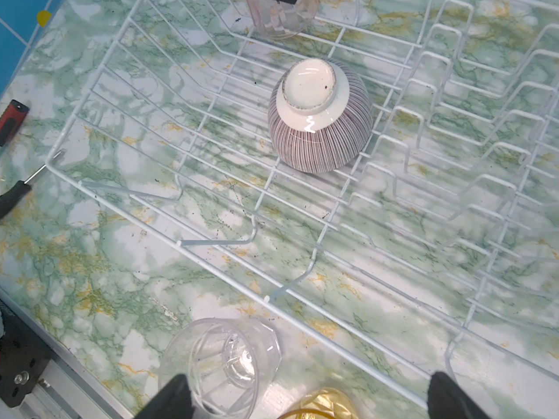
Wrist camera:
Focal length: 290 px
- If I want the fingers aimed exactly at the upturned purple-striped bowl at x=318, y=119, how do I shift them without going forward?
- 0.013 meters to the right and 0.044 meters up
- Distance of the upturned purple-striped bowl at x=318, y=119 from the lens?
- 0.264 meters
